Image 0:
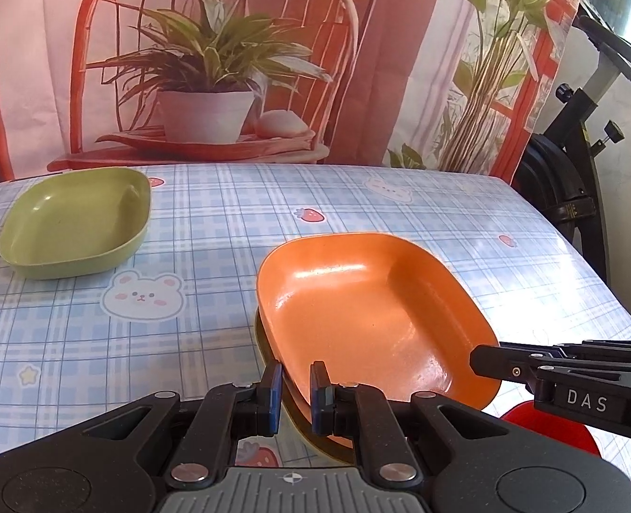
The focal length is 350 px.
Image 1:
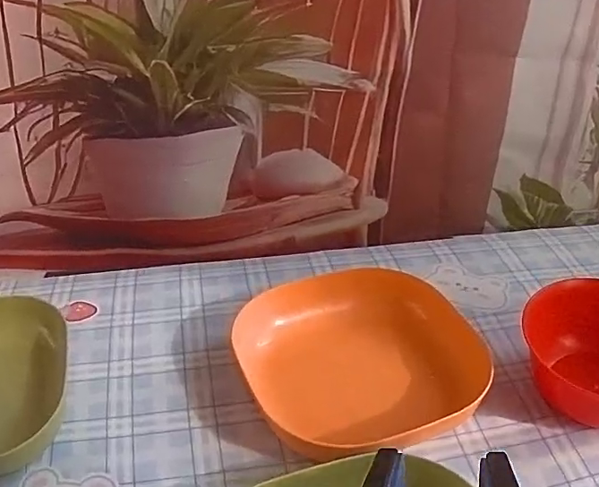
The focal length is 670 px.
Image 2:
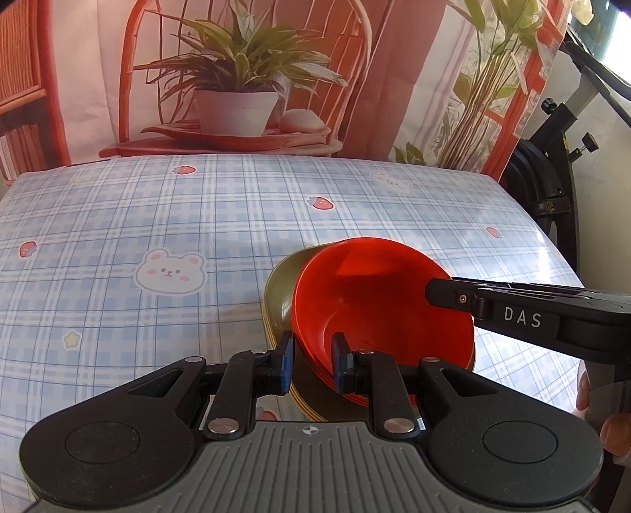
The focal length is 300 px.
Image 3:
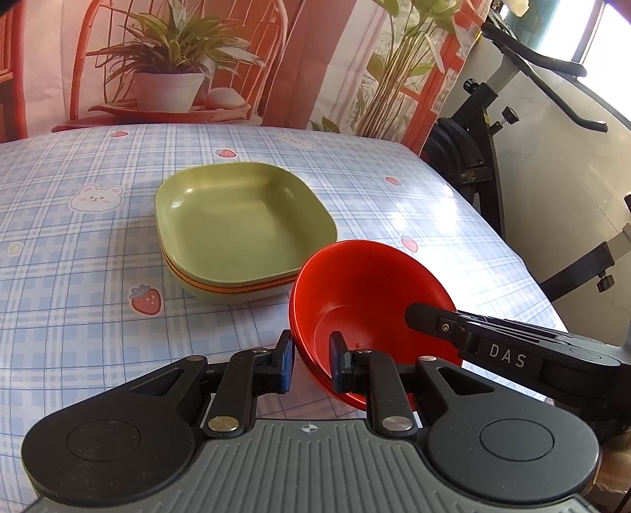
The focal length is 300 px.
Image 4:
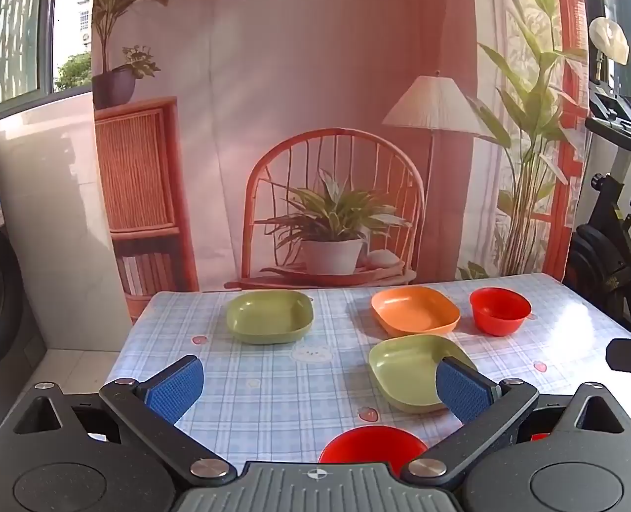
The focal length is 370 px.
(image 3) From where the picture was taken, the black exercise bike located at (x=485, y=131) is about 71 cm away.
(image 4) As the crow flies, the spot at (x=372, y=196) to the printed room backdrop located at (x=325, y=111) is 22 cm.
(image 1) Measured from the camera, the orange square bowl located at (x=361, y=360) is 44 cm away.
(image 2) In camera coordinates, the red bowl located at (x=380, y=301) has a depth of 21 cm.
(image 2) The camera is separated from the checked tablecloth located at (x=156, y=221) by 29 cm.
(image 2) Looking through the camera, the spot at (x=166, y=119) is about 43 cm away.
